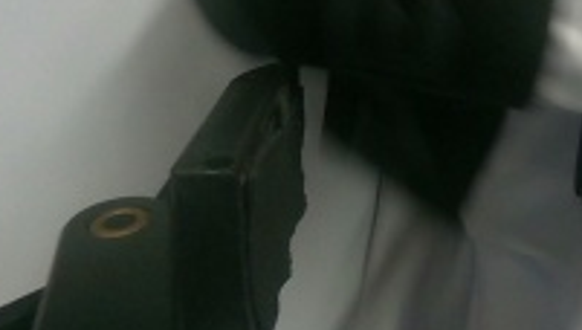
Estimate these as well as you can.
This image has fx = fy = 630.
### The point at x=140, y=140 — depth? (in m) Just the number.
0.148

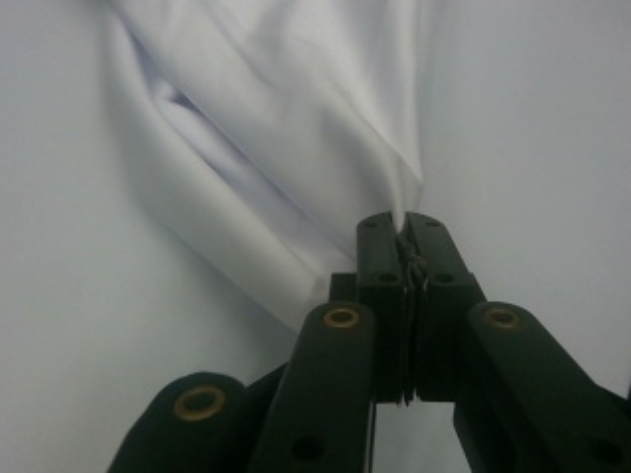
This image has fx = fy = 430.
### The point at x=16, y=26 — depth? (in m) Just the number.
0.199

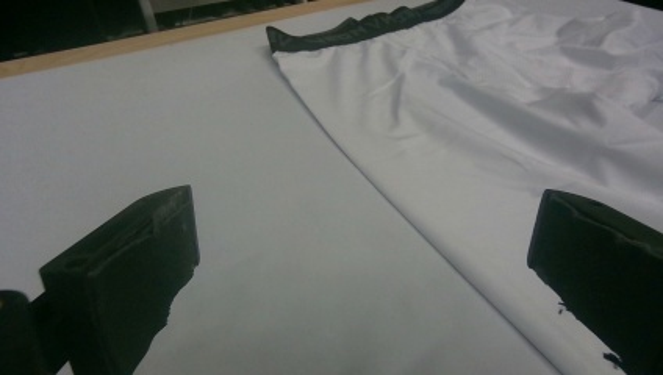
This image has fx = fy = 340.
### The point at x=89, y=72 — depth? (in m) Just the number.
0.314

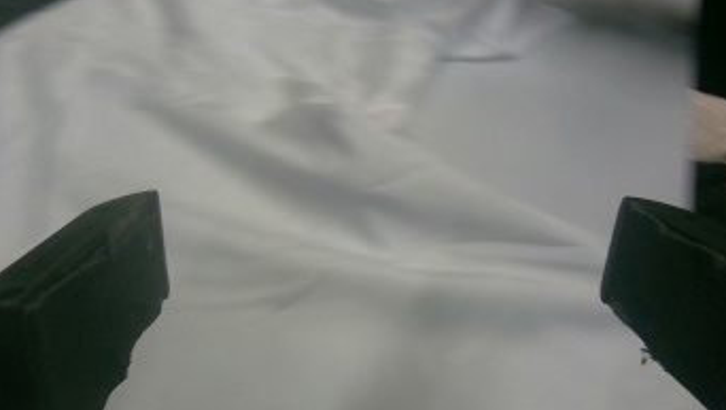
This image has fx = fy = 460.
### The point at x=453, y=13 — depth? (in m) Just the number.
0.346

